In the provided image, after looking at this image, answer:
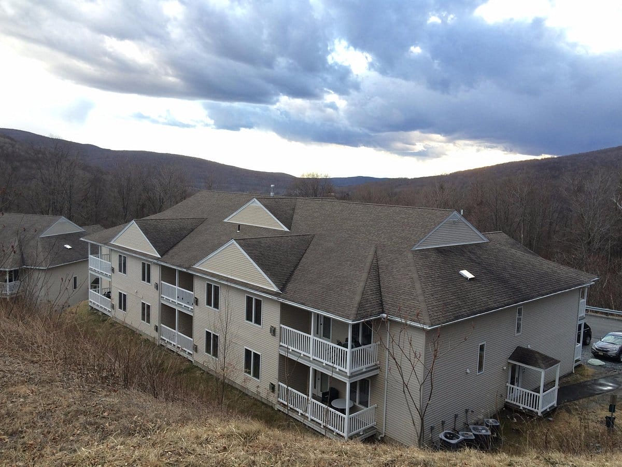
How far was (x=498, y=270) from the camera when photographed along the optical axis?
1858 cm

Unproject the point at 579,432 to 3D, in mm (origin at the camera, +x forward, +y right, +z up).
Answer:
(13047, 7954, -5883)

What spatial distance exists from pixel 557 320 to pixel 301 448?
51.6 feet

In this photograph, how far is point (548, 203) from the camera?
208 feet

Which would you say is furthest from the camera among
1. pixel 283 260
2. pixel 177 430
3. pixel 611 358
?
pixel 611 358

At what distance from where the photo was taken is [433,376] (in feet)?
46.5

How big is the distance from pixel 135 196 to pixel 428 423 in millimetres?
66023

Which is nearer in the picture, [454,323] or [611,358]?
[454,323]

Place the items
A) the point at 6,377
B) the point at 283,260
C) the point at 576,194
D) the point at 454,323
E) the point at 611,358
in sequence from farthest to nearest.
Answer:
the point at 576,194
the point at 611,358
the point at 283,260
the point at 454,323
the point at 6,377

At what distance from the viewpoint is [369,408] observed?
48.0 feet

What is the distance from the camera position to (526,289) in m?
17.8

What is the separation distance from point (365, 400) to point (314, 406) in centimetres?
191

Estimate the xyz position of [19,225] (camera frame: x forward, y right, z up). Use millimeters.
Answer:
(38562, -25460, 703)

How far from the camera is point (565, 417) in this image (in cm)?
1641

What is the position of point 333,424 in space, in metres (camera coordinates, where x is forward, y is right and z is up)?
(14.59, 0.75, -6.31)

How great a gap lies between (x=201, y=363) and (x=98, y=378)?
912 centimetres

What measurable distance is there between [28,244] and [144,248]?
18.1 meters

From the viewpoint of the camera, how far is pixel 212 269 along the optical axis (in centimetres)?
1977

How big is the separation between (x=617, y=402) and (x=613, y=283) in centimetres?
2548

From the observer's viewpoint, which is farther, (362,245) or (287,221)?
(287,221)

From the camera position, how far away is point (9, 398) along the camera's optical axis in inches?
391

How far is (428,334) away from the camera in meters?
13.8
